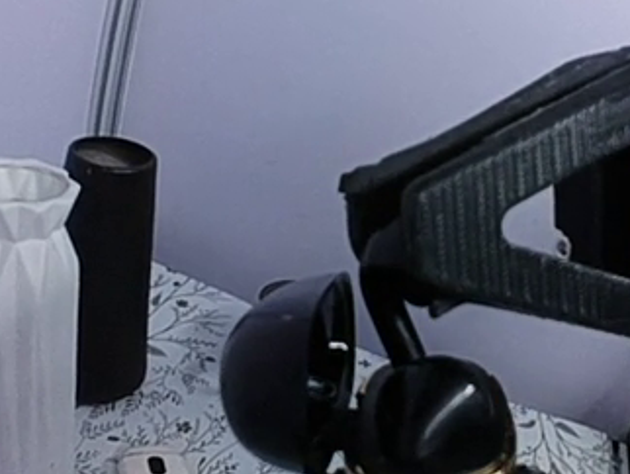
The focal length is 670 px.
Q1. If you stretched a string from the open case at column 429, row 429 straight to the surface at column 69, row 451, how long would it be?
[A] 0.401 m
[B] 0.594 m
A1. [A] 0.401 m

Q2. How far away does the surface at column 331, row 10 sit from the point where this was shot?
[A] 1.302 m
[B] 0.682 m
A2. [B] 0.682 m

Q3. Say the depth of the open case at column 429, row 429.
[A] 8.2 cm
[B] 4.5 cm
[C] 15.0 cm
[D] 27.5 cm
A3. [A] 8.2 cm

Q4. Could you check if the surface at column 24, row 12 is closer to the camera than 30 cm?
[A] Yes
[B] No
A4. [B] No

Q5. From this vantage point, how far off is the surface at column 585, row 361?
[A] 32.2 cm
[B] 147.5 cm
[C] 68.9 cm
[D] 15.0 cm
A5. [C] 68.9 cm

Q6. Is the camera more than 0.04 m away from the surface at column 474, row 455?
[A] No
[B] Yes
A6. [B] Yes

